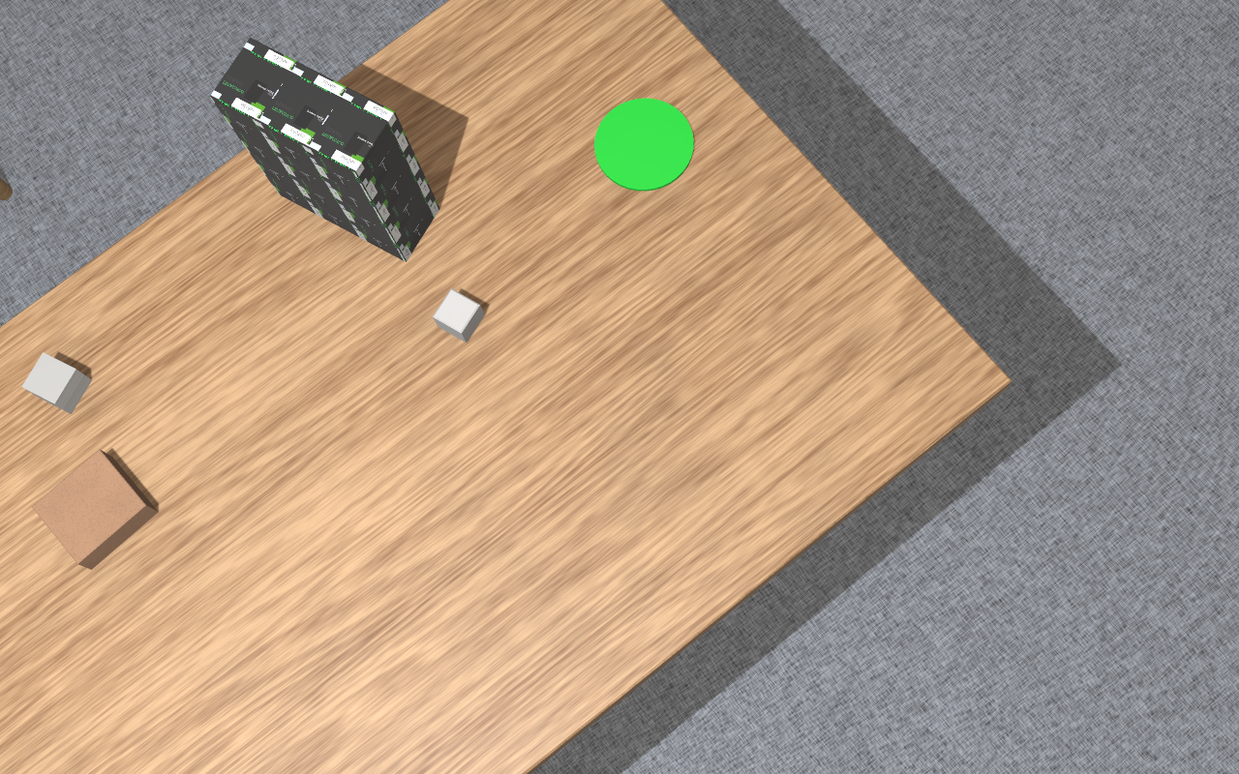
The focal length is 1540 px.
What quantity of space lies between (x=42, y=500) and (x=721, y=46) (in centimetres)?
149.3

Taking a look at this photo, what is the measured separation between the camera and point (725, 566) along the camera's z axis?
1377 millimetres

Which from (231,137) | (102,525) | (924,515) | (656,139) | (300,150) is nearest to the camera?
(300,150)

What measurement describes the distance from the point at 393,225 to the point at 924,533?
1.17 metres

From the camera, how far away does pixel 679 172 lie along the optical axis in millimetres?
1480

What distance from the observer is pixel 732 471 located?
140.0 cm

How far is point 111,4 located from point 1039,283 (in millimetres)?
1622

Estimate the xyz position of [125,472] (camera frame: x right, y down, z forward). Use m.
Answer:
(-0.461, 0.080, 1.436)

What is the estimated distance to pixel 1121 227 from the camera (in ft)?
7.91

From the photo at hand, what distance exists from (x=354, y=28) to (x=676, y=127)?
126.5cm

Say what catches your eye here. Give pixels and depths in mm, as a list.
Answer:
- coaster [644, 144]: 1490 mm
- box [95, 509]: 1396 mm

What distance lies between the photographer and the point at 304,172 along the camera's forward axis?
1.37m

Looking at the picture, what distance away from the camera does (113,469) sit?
1.41m

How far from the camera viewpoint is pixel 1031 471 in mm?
2317

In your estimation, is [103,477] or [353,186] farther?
[103,477]

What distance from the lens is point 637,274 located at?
1459mm

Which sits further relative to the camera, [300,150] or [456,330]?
[456,330]

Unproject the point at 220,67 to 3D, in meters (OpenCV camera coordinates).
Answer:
(-0.673, -0.539, 2.596)
